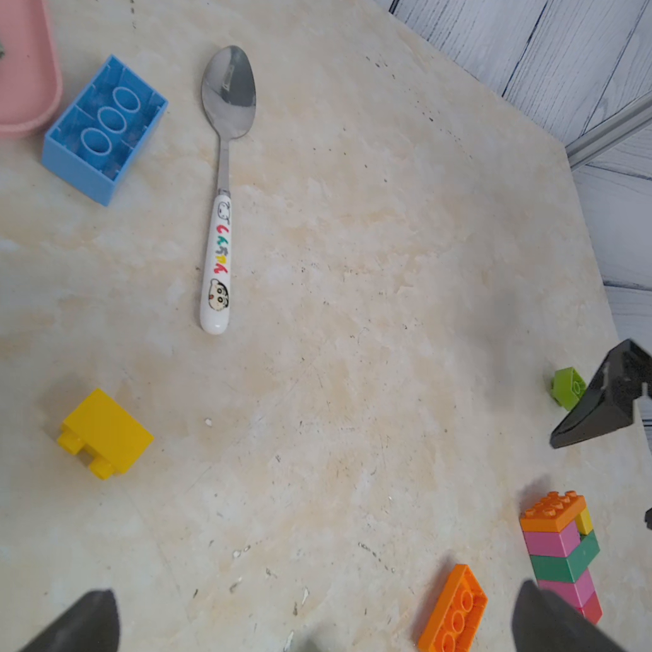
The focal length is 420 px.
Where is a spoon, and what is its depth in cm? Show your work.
Location: (227, 89)
Endpoints: (227, 325), (228, 46)
Apparent span = √((228 - 227)² + (325 - 46)²) = 279 px
Real span ≈ 17.4 cm
Distance from the camera = focal length × real span / apparent span = 420 × 17.4 / 279 = 26.2 cm
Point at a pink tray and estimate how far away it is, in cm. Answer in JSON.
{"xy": [0, 99], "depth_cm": 19.6}
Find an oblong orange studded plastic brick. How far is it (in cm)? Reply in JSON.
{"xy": [450, 630], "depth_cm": 27.5}
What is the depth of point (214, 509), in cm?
21.4
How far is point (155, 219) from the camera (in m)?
0.232
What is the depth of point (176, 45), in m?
0.272
